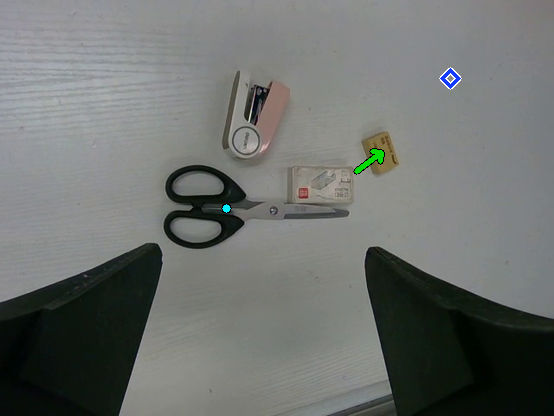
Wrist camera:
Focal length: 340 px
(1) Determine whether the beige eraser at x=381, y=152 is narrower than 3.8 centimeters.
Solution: yes
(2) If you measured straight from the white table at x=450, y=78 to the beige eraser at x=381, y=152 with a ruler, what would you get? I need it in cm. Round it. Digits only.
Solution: 11
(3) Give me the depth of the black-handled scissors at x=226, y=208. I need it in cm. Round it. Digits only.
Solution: 27
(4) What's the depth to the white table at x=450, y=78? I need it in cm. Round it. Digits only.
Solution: 32
